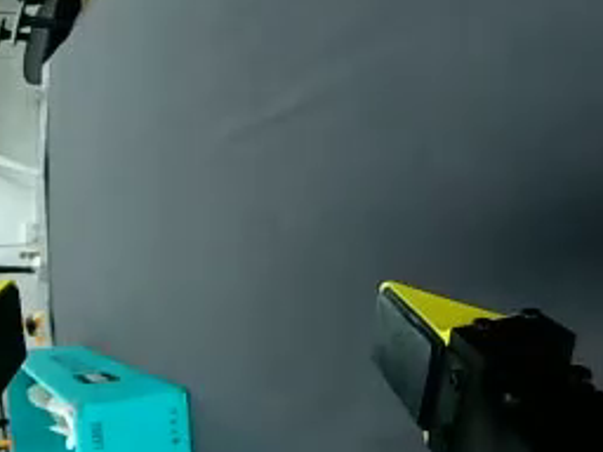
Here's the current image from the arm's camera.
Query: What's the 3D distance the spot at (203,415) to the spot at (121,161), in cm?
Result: 42.3 cm.
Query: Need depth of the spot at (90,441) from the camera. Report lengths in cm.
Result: 52.1 cm.
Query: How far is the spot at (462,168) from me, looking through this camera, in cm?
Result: 35.7 cm.
